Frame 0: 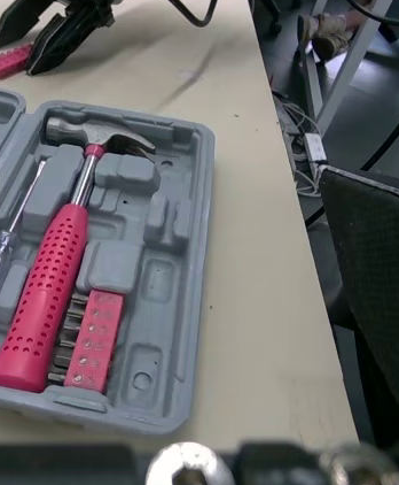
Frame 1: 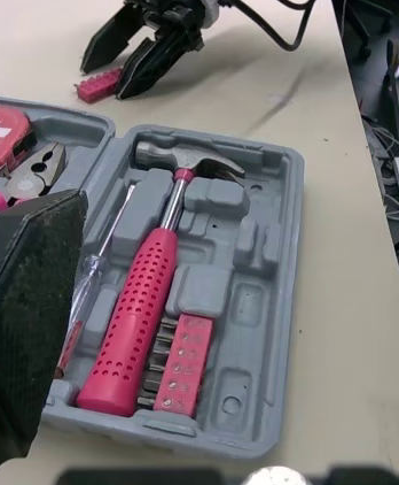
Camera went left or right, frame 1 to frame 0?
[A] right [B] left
A
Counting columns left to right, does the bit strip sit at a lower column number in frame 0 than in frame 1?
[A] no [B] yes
B
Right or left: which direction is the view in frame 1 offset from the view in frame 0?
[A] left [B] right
A
